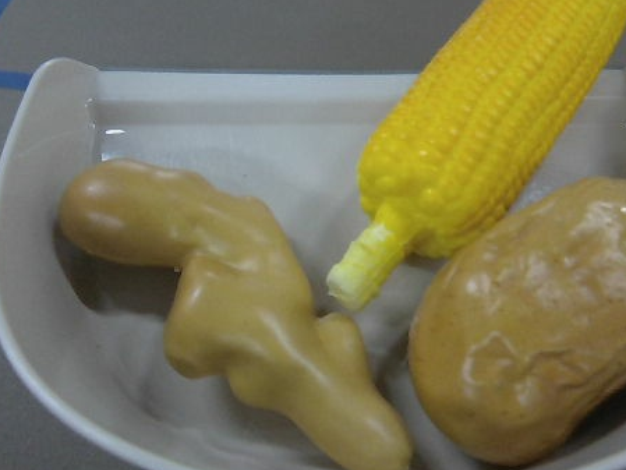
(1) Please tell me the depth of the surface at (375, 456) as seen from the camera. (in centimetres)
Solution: That's 18.0 centimetres.
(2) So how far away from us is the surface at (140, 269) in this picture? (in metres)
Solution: Its depth is about 0.239 metres.
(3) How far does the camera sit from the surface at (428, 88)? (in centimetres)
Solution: It's 22.1 centimetres away.
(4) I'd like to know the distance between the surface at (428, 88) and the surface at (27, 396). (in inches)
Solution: Close to 6.7 inches.
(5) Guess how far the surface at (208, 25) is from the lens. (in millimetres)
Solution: Depth: 309 millimetres.
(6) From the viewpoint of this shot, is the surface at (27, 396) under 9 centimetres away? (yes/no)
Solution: No
